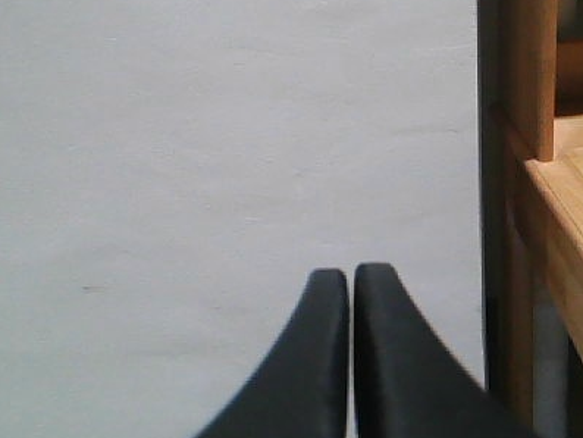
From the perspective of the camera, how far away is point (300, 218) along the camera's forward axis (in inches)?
32.93

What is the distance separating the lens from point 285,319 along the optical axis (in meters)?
0.896

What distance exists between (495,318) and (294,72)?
0.444m

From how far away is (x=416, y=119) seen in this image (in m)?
0.771

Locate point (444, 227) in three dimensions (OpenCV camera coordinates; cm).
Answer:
(17.3, 1.0, 82.4)

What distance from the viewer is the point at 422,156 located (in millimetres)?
789

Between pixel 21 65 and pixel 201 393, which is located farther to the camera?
pixel 201 393

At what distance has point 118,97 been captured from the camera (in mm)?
791

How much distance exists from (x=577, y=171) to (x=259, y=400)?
73.0 centimetres

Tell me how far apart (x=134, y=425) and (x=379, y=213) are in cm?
42.6

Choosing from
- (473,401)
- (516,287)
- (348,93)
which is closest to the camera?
(473,401)

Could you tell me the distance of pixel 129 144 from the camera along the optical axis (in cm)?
81.4

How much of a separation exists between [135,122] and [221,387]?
1.158ft

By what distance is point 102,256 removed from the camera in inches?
34.58

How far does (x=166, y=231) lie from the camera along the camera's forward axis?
0.857 meters

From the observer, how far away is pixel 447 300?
866 millimetres

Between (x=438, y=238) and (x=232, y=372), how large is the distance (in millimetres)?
307

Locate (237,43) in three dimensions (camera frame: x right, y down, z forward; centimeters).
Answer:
(-5.7, -18.3, 75.4)

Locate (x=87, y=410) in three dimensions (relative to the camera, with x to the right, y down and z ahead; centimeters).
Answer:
(-25.3, 23.7, 97.8)

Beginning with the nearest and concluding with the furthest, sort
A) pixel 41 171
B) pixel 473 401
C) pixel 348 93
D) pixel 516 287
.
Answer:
pixel 473 401
pixel 348 93
pixel 41 171
pixel 516 287

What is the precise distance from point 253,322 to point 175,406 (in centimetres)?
15.9

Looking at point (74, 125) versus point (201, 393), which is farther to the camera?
point (201, 393)

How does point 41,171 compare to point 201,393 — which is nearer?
point 41,171
